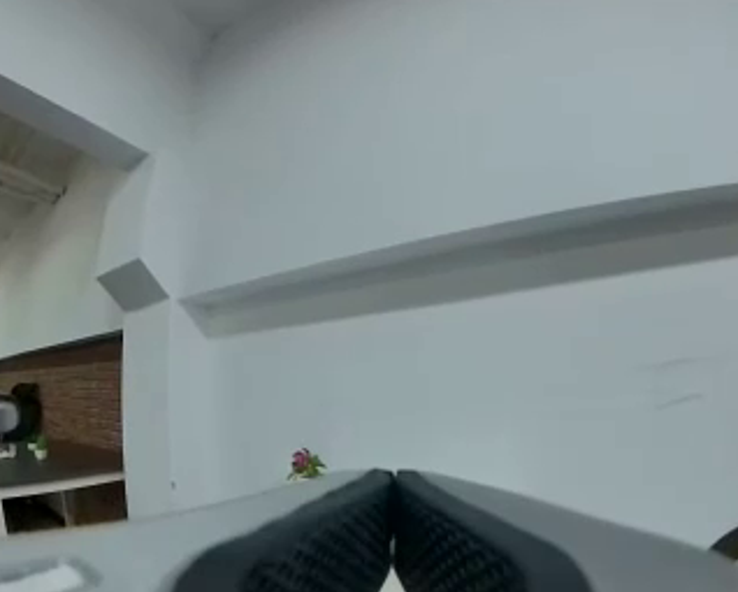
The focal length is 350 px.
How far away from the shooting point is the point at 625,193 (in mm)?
741

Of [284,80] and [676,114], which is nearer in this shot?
[676,114]

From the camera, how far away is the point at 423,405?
1.036 metres

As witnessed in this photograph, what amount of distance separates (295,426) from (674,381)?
1.214 metres

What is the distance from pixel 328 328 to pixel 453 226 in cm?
57.4

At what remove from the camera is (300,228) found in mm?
1157

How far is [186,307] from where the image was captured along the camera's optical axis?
4.705 ft

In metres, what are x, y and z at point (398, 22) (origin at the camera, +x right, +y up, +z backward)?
(0.100, 1.097, -1.192)

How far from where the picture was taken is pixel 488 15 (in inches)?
40.22

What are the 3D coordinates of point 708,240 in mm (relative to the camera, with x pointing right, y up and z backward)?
(983, 166, -752)

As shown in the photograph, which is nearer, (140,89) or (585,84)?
(585,84)

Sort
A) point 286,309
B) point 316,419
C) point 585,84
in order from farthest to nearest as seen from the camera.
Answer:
point 286,309 → point 316,419 → point 585,84

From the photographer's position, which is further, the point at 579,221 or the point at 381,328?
the point at 381,328

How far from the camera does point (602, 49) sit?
0.823 metres

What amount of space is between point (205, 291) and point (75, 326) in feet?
4.541

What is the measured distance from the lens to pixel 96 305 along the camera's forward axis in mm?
1809

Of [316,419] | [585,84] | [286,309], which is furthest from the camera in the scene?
[286,309]

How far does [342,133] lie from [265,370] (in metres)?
0.924

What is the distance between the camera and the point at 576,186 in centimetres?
79.9

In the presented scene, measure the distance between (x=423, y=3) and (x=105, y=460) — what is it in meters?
2.798

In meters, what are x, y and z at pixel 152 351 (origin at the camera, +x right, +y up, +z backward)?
(-0.930, -0.235, -1.377)

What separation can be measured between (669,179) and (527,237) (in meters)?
0.429

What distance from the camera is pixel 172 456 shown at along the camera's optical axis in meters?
1.224
